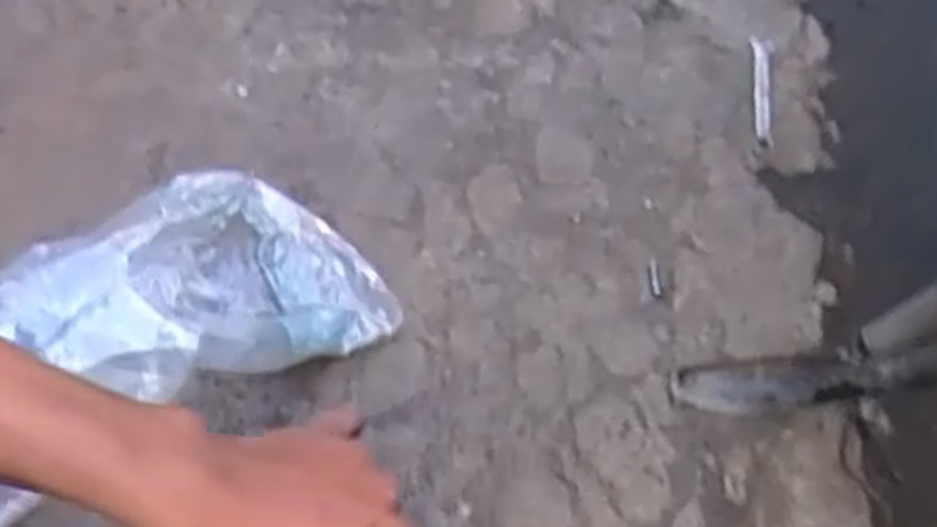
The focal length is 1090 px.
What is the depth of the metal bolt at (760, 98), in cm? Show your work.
Opposite edges: (759, 39), (765, 146)
True size ≈ 7.4 cm
Size in pixels = √((765 - 759)² + (146 - 39)²) = 107 px
Distance from the camera = focal length · true size / size in pixels = 1090 · 7.4 / 107 = 75.4 cm
